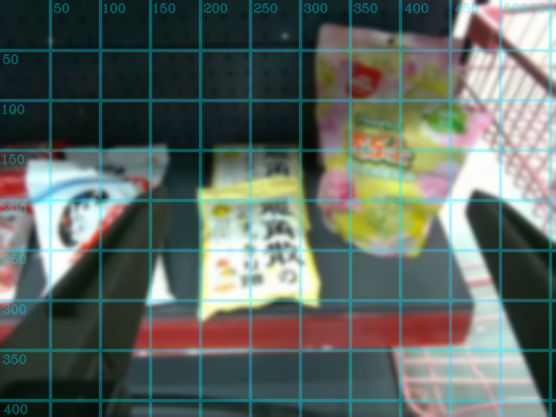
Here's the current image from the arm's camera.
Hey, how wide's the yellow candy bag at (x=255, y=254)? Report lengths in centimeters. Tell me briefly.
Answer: 11.6 centimetres, roughly.
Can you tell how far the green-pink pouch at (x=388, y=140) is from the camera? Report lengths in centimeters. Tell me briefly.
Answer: Depth: 37.3 centimetres.
